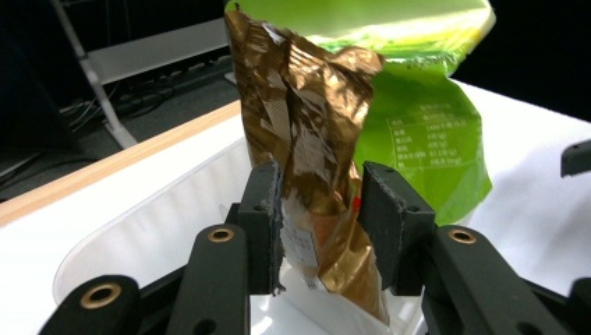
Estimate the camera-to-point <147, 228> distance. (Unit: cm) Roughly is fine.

17 cm

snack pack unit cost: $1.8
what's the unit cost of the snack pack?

$1.8

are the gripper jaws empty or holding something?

holding something

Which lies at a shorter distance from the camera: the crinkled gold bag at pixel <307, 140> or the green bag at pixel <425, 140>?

the crinkled gold bag

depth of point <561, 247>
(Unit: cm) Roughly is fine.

24 cm

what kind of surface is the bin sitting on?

a white tabletop

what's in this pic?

A black gripper is holding a crinkled gold wrapper, with a green bag behind it and a white plastic bin below.

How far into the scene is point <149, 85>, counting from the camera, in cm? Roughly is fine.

185 cm

